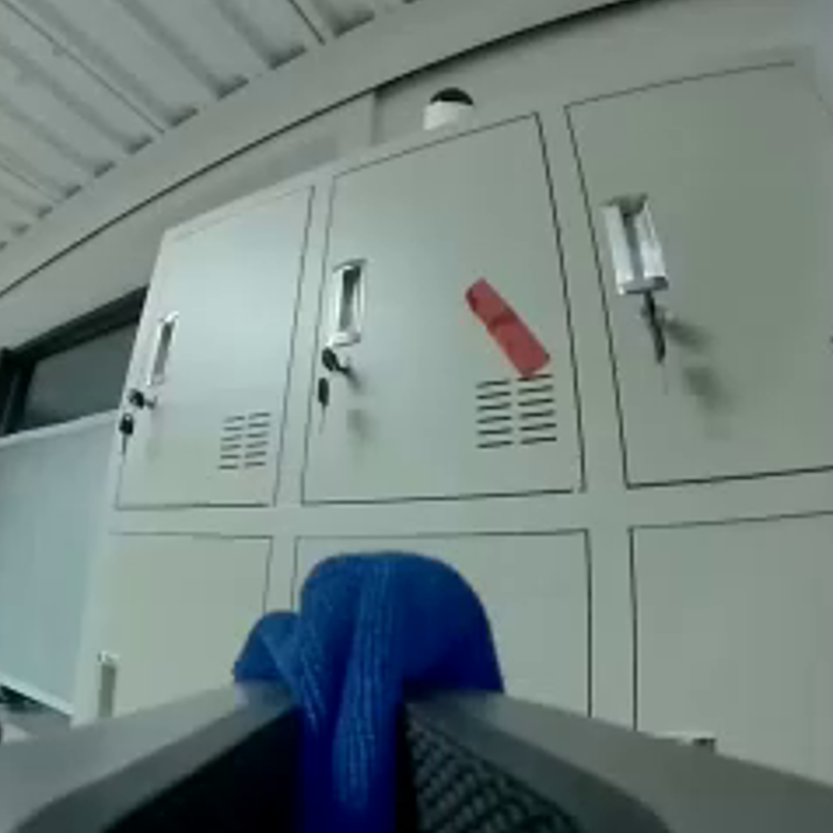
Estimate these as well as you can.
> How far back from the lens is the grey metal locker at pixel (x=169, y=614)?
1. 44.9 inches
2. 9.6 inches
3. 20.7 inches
3
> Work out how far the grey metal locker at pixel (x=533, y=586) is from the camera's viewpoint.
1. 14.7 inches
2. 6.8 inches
1
